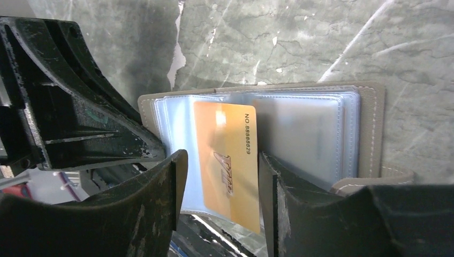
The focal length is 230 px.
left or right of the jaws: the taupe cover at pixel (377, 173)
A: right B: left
A

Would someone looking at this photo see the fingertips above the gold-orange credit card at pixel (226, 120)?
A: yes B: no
B

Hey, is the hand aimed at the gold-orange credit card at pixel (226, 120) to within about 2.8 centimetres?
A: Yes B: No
A

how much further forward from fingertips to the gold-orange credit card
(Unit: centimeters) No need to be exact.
2 centimetres

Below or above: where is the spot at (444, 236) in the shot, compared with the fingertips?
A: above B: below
B

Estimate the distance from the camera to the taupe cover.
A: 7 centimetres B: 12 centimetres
B

